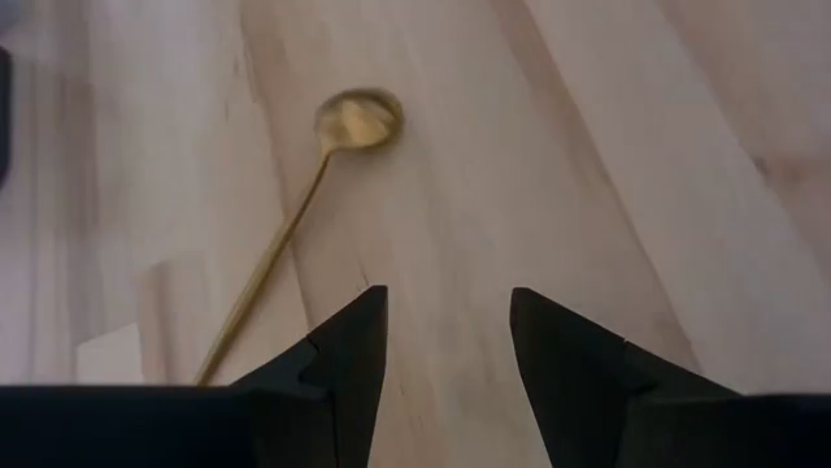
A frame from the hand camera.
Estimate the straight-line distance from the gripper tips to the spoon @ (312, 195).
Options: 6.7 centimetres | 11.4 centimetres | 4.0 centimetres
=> 11.4 centimetres
